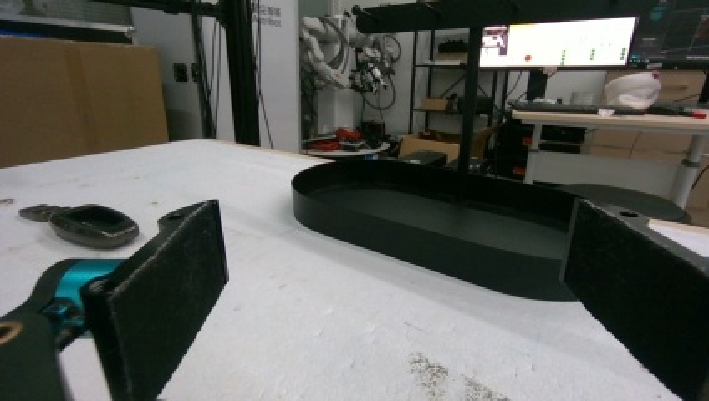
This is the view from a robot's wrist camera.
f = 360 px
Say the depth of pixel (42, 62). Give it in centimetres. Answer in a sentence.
In this image, the depth of pixel (42, 62) is roughly 159.3 cm.
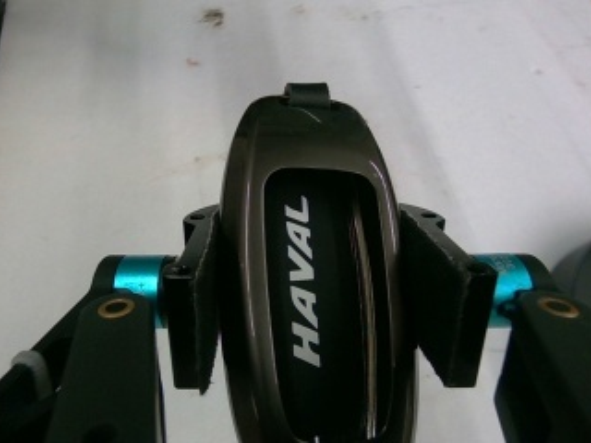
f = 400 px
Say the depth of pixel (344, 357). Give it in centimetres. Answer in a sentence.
In this image, the depth of pixel (344, 357) is roughly 8.6 cm.
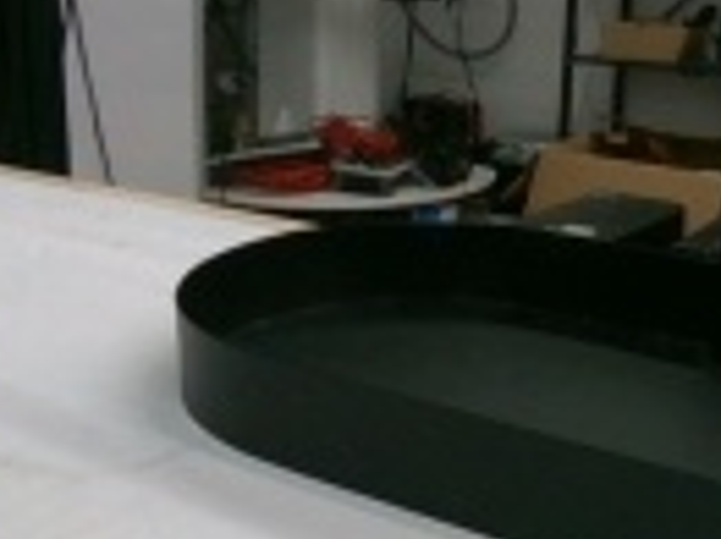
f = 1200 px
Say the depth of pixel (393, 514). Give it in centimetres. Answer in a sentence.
In this image, the depth of pixel (393, 514) is roughly 28.5 cm.
